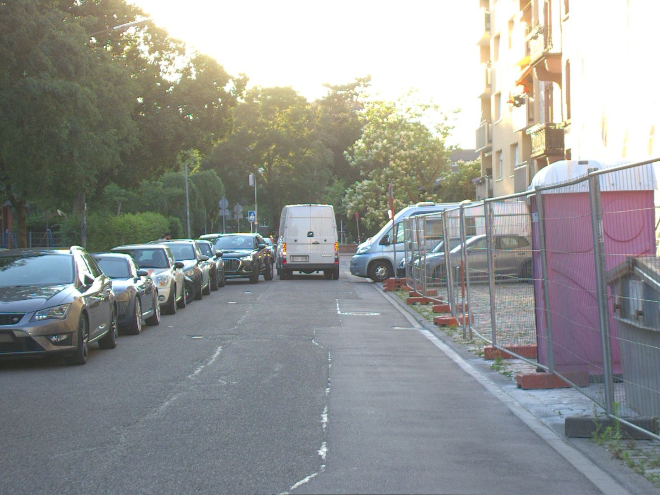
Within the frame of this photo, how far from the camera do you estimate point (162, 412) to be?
1212 centimetres

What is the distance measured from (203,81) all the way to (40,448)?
46.0 m

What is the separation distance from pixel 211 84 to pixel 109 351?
35985 millimetres

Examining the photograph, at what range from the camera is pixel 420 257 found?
38.3 meters

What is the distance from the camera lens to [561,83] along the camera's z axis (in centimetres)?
5339

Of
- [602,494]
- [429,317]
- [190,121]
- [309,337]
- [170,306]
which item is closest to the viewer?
[602,494]

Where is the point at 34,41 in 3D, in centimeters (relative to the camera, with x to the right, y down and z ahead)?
(-586, -407, 2816)

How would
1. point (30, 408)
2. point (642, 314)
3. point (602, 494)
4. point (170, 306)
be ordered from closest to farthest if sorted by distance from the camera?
1. point (602, 494)
2. point (642, 314)
3. point (30, 408)
4. point (170, 306)

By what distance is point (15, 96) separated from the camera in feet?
91.2

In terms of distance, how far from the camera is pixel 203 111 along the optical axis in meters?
53.0

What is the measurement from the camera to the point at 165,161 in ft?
178

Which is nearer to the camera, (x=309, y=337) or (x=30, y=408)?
(x=30, y=408)

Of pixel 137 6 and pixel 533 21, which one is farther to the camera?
pixel 533 21

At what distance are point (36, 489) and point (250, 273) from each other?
35.7 m

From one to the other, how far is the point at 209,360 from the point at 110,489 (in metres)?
8.99

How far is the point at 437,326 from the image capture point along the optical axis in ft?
81.0

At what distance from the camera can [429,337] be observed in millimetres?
22254

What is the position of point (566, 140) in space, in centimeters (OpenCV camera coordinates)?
(810, -362, 4820)

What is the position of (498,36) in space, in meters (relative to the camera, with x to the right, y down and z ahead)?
(8.36, -10.41, 70.05)

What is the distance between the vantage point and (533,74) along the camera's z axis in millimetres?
59194

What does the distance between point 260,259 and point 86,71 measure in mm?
14988

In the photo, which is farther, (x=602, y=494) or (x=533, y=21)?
(x=533, y=21)

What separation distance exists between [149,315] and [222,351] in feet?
12.5
